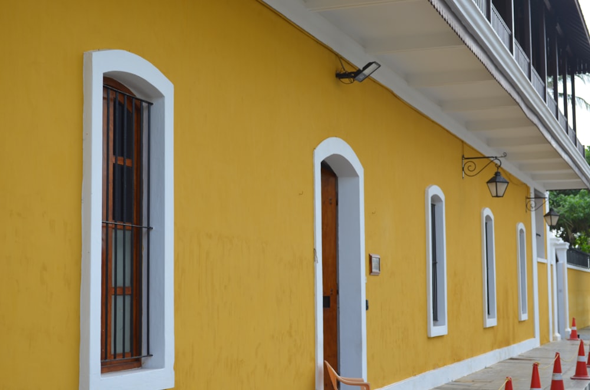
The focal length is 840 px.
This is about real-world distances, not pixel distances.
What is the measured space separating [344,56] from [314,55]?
0.81 metres

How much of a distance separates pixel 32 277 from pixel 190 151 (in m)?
1.91

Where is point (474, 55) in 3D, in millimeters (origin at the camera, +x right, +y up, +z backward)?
(2093, 1638, -9867)

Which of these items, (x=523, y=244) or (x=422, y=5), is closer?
(x=422, y=5)

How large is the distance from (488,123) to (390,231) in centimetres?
443

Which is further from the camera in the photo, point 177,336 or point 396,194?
point 396,194

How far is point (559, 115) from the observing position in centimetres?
1695

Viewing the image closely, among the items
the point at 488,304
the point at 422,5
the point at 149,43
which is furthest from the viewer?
the point at 488,304

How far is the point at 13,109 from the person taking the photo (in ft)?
15.1

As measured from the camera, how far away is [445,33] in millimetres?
9352

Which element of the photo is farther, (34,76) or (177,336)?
(177,336)

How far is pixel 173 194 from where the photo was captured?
5.99 metres

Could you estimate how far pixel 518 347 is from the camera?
18.4m

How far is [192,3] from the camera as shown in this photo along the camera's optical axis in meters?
6.37

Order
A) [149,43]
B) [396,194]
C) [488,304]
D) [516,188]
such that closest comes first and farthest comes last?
[149,43], [396,194], [488,304], [516,188]

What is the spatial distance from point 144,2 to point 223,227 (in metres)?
1.88

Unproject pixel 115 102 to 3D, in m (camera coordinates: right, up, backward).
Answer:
(-1.18, 0.61, -5.59)

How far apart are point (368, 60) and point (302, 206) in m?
2.67

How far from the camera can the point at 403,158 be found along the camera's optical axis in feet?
37.3

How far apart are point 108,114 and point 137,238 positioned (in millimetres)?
911

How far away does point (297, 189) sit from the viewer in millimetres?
8086

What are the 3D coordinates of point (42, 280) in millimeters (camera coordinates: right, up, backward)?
(-1416, -482, -4738)

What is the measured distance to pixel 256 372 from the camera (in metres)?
7.14
